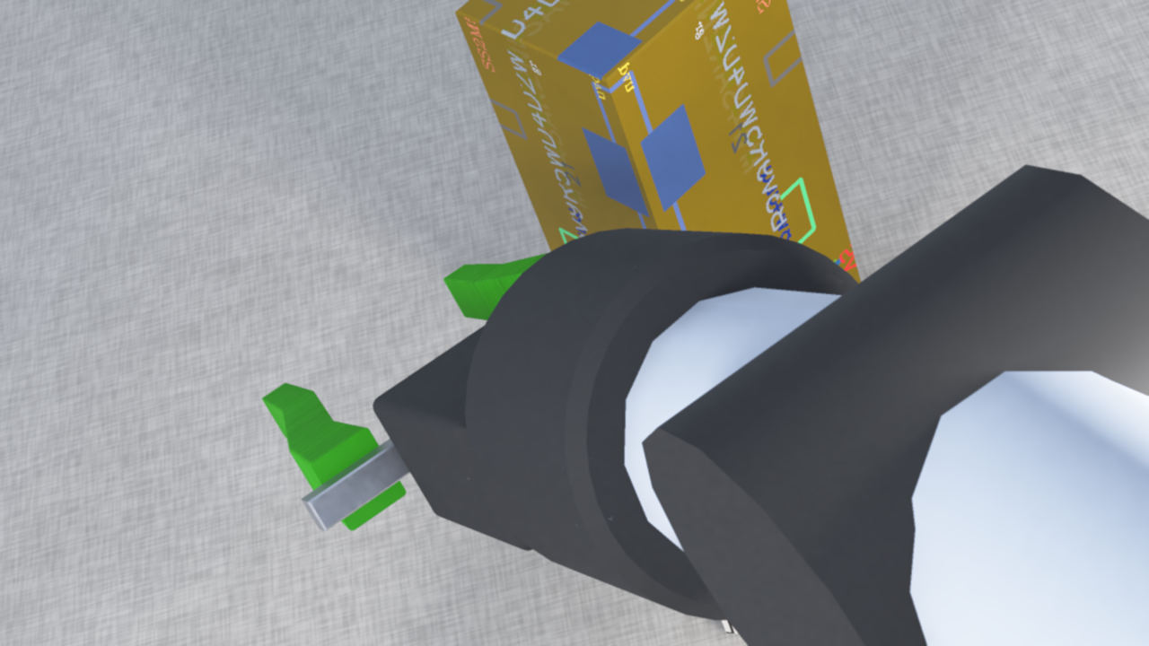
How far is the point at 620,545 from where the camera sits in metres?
0.41

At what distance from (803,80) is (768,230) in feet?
0.17

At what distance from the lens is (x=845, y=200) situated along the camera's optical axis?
845 millimetres

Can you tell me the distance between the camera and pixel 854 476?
316 millimetres

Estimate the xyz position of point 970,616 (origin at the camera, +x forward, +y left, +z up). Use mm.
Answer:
(298, -53, -40)

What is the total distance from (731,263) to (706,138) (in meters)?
0.27

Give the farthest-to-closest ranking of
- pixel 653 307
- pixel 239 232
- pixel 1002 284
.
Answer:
pixel 239 232 → pixel 653 307 → pixel 1002 284

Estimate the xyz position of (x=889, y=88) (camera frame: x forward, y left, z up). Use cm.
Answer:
(88.2, -12.5, 9.3)

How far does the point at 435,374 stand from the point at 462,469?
0.04 meters

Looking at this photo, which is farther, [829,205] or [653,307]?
[829,205]

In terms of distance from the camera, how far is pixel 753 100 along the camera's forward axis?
2.243 ft

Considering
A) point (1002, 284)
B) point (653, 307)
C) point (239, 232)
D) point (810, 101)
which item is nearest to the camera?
point (1002, 284)

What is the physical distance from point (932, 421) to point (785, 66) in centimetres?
38.1

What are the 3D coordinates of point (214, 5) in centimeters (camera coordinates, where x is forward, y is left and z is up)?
(105.0, 17.0, 15.0)

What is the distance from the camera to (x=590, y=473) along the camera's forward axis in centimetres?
40.3

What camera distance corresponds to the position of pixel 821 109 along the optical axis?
88.4 centimetres

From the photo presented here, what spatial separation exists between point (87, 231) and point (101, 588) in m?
0.20

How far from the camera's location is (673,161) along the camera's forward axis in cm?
66.9

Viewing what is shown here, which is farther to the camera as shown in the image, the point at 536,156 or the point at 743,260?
the point at 536,156

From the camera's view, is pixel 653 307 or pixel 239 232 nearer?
pixel 653 307

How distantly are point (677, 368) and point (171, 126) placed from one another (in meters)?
0.64

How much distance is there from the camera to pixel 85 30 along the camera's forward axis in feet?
3.50

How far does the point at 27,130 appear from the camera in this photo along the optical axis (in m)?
1.02
